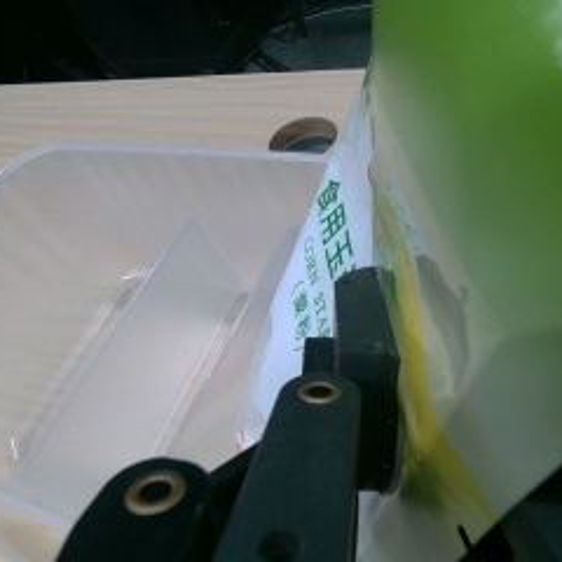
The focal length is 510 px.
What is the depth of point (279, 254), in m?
0.244
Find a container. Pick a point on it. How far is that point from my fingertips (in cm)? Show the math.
Where the fingertips would meet: at (372, 310), depth ≈ 11.2 cm
Container: at (69, 321), depth ≈ 28.6 cm
Ahead = object depth − fingertip depth = 28.6 − 11.2 = 17.4 cm
Right of the fingertips ≈ -15.7 cm
Down from the fingertips ≈ 1.7 cm
Distance = √(ahead² + right² + down²) = √(17.4² + (-15.7)² + 1.7²) = 23.5 cm
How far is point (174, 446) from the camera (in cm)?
23.7
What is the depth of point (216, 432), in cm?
23.6
